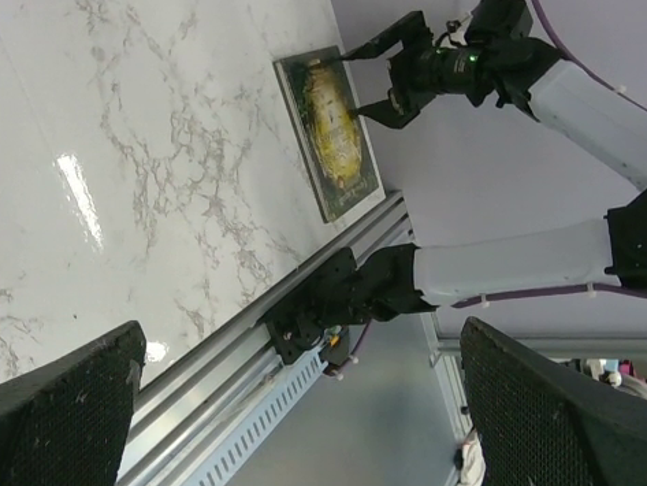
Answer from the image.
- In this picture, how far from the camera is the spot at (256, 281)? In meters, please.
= 0.60
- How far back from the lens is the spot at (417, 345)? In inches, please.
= 36
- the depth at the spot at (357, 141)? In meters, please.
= 0.78
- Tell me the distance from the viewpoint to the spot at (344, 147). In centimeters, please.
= 75
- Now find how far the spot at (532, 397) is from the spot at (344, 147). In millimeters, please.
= 677
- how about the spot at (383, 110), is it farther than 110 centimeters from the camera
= No
